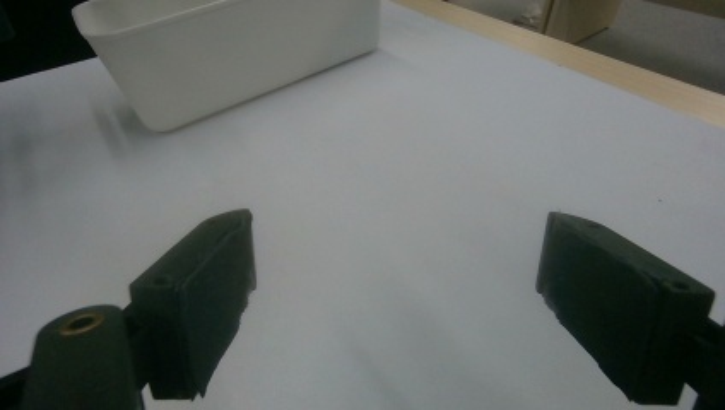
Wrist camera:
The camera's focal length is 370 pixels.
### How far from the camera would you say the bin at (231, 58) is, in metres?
It's 0.329 m away.

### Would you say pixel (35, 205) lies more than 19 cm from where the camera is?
Yes

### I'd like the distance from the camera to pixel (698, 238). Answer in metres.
Estimated at 0.218 m.

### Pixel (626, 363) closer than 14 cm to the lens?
Yes

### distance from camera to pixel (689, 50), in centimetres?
About 170.2 cm from the camera.

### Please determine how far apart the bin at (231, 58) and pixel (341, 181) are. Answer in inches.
I get 6.2 in.

